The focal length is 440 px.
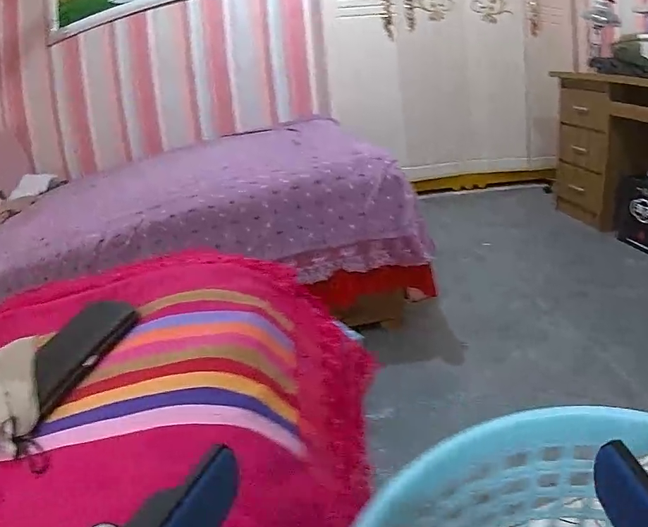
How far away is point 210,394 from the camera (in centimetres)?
28.2

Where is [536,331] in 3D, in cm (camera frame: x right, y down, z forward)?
(59.0, 18.3, 110.3)

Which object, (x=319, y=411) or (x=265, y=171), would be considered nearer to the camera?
(x=319, y=411)

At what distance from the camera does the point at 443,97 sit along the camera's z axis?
2285 mm

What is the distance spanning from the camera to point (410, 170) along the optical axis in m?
2.419

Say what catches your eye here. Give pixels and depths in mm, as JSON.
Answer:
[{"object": "blue basket", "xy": [386, 518], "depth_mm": 178}]

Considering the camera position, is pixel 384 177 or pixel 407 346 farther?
pixel 407 346

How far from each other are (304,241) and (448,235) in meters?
1.001

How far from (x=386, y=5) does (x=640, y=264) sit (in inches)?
71.70

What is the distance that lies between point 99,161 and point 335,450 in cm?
305.3

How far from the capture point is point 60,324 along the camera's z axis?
0.405 metres

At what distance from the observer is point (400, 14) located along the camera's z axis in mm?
2089

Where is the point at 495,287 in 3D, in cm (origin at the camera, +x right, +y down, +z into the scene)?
(56.8, 7.4, 137.0)

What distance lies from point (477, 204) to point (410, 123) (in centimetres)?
59.6

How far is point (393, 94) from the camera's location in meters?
2.258

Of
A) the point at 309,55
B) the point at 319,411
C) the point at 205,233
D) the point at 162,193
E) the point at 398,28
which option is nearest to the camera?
the point at 319,411

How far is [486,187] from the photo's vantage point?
8.153 feet

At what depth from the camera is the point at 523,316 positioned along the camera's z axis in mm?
1181
